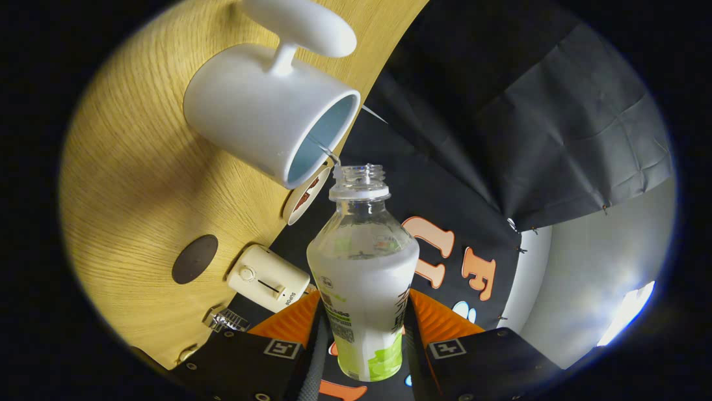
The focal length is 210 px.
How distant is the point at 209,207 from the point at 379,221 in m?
0.196

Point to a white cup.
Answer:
(258,111)

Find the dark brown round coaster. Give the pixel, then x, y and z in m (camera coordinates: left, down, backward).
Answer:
(195, 258), at (0.203, 0.083, -0.202)

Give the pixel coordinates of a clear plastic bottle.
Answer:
(363, 264)

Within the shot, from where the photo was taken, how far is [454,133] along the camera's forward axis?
0.852 meters

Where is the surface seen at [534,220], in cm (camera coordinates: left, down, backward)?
(-112.3, 14.4, -99.2)

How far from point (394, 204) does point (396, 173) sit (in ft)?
0.560

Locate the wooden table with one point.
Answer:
[128, 173]

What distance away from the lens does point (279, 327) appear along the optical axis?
0.279ft

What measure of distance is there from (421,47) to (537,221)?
4.226ft

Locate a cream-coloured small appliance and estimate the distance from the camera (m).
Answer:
(268, 277), 0.347 m

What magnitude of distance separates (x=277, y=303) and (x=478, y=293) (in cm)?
98.4

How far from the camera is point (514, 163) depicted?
2.599 feet

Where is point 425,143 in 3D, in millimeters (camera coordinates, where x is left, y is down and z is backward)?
(-341, -324, -981)

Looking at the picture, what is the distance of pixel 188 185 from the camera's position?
5.64 inches

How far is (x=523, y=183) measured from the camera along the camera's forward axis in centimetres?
84.6

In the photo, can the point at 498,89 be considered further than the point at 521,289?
No

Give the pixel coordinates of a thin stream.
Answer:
(329,152)

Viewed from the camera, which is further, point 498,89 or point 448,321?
point 498,89

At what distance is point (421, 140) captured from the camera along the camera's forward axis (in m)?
0.982

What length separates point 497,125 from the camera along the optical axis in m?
0.698

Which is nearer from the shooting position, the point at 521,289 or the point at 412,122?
the point at 412,122

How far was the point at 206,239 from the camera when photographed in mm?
216
